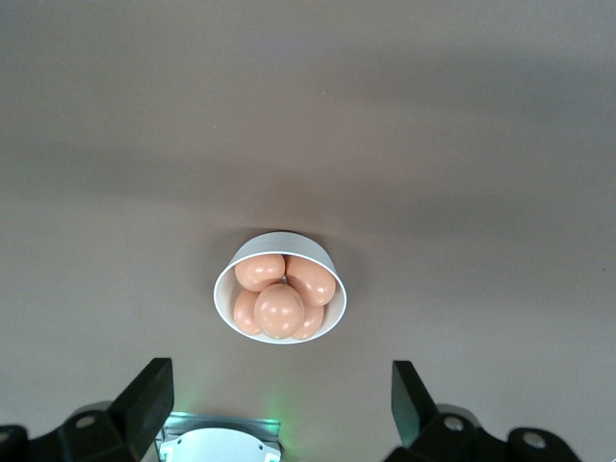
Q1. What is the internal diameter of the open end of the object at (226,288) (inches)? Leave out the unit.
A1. 4.4

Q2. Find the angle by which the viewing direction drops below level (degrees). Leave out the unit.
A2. 54

